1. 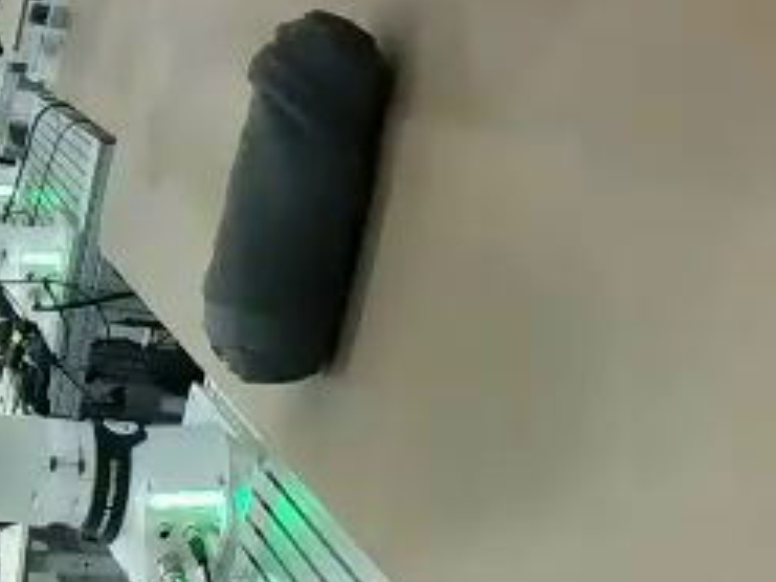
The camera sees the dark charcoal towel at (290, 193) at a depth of 61.9 centimetres.
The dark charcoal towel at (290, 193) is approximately 8.2 centimetres in width.
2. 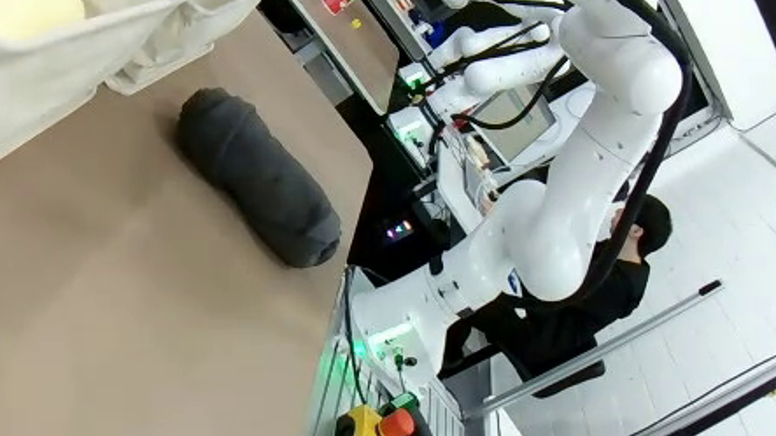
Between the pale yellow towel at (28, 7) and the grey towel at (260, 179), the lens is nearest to the pale yellow towel.
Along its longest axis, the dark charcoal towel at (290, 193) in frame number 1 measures 21.2 centimetres.
